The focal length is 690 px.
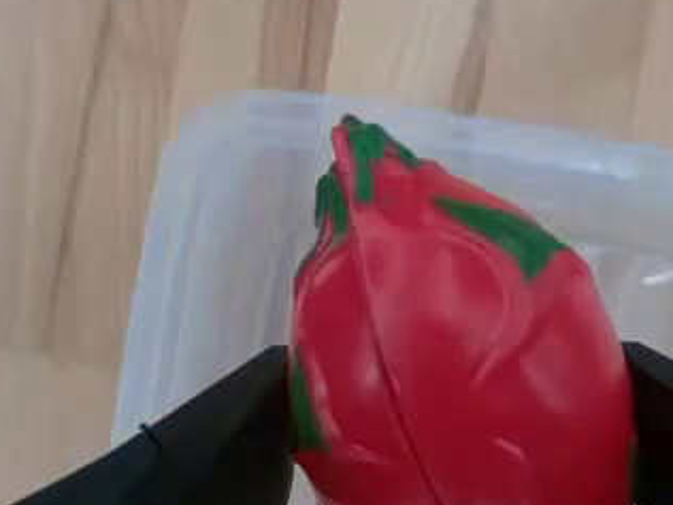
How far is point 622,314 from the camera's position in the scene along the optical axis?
7.95 inches

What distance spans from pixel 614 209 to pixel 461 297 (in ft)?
0.468

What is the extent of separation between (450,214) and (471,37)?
5.43 inches

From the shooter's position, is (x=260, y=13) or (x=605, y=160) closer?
(x=605, y=160)

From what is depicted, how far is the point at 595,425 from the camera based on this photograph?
0.079 metres

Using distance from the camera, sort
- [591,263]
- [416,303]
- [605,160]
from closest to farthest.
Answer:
[416,303] < [605,160] < [591,263]

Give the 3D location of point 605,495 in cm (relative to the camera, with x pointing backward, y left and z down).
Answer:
(-8.0, -3.3, 2.9)

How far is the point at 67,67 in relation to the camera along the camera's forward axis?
0.220 meters

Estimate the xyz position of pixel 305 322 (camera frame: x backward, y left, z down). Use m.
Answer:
(-0.086, 0.004, 0.009)

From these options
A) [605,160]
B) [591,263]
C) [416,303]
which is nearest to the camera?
[416,303]

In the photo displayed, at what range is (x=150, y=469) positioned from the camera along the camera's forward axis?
67mm

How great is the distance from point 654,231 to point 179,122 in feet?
0.489

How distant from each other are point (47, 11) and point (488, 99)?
140mm

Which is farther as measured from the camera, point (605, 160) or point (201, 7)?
point (201, 7)

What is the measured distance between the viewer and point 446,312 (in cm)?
7.9

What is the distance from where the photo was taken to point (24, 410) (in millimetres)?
221

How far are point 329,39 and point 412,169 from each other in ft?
0.431

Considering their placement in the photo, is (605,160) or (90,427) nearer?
(605,160)

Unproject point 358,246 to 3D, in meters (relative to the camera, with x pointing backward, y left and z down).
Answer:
(-0.085, -0.003, -0.001)

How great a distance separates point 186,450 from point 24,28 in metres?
0.194

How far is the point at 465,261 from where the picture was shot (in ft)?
0.266

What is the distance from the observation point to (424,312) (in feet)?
0.259

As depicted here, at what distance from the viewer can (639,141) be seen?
20.2cm
